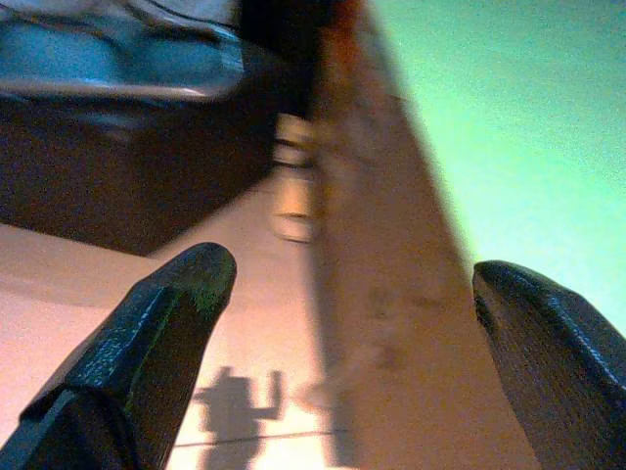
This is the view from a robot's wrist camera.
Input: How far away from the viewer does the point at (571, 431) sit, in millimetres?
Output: approx. 66 millimetres
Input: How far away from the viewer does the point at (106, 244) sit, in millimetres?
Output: approx. 752 millimetres
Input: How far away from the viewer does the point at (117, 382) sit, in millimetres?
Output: approx. 57 millimetres
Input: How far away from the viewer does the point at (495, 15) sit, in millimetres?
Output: approx. 412 millimetres
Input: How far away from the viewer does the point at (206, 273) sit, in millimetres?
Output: approx. 89 millimetres
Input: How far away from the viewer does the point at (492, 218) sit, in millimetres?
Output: approx. 228 millimetres
